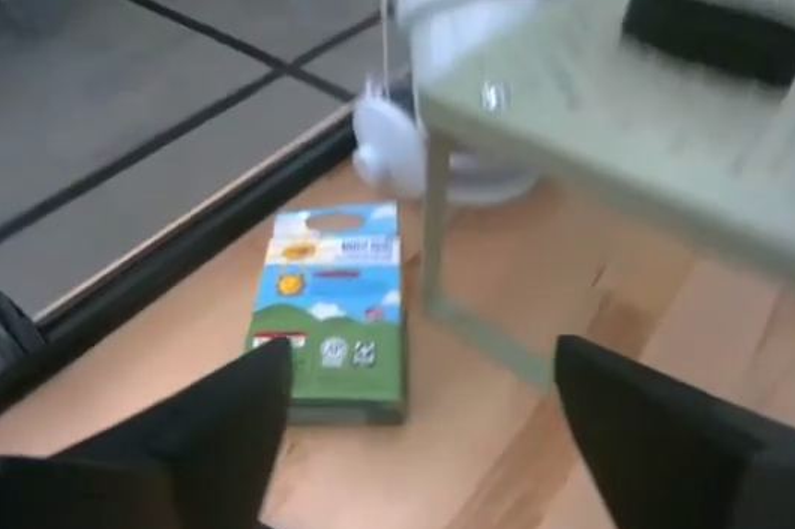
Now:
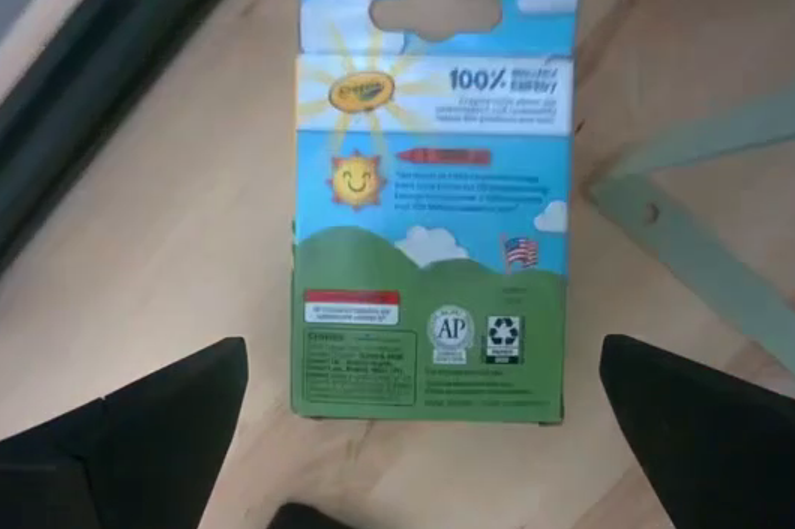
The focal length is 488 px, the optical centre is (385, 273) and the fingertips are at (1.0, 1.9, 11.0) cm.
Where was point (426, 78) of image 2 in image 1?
[330, 245]
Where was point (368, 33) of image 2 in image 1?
[304, 231]
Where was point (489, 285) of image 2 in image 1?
[357, 328]
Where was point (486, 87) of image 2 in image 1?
[359, 249]
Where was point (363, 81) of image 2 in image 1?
[300, 247]
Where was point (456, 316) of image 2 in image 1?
[337, 342]
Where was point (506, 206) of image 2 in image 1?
[366, 293]
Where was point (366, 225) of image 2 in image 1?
[293, 302]
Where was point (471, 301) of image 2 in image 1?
[346, 335]
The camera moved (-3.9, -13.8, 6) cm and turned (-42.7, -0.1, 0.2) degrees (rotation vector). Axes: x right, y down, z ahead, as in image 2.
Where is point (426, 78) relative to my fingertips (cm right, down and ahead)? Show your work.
Match in image 1: (330, 245)
Lens distortion: small
With the camera's turn undone = (330, 245) rotated by (42.7, 0.1, -0.2) degrees = (306, -232)
Disparity in y = -232 - 78 = -310 px
Pixels from centre = -232 - 273 = -505 px
Depth = (focal length * move down - pixels from centre * move ahead) / disparity = (488 * (-13.8) - (-505) * 6) / (-310) = (-6734.4 - (-3030)) / (-310) = -3704.4 / (-310) = 11.9 cm
Right of the camera = (x - centre x) * depth / focal length = (426 - 385) * 11.9 / 488 = 1.0 cm
Down from the camera = (y - centre y) * depth / focal length = (78 - 273) * 11.9 / 488 = -4.8 cm
From the fingertips = (right, down, depth) - fingertips = (1.0, -4.8, 11.9) - (1.0, 1.9, 11.0) = (0.0, -6.7, 0.9) cm
Would the fingertips close on that exact spot? no
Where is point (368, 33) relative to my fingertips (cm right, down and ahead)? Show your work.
Match in image 1: (304, 231)
Lens distortion: small
With the camera's turn undone = (304, 231) rotated by (42.7, 0.1, -0.2) degrees = (265, -261)
Disparity in y = -261 - 33 = -294 px
Pixels from centre = -261 - 273 = -534 px
Depth = (focal length * move down - pixels from centre * move ahead) / disparity = (488 * (-13.8) - (-534) * 6) / (-294) = (-6734.4 - (-3204)) / (-294) = -3530.4 / (-294) = 12.0 cm
Right of the camera = (x - centre x) * depth / focal length = (368 - 385) * 12.0 / 488 = -0.4 cm
Down from the camera = (y - centre y) * depth / focal length = (33 - 273) * 12.0 / 488 = -5.9 cm
From the fingertips = (right, down, depth) - fingertips = (-0.4, -5.9, 12.0) - (1.0, 1.9, 11.0) = (-1.4, -7.8, 1.0) cm
Would the fingertips close on that exact spot? no
